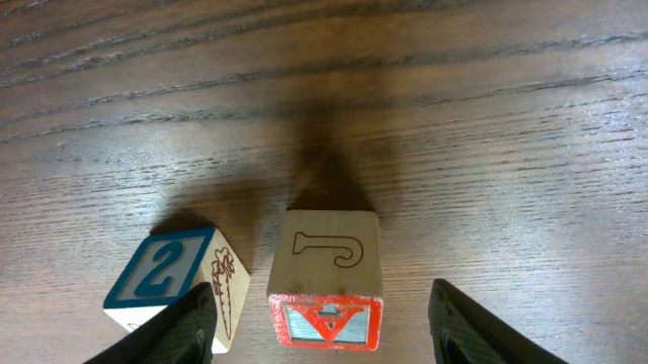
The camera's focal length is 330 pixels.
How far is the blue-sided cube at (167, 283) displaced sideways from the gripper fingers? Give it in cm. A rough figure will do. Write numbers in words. Left by five centimetres
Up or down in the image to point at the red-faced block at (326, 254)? Up
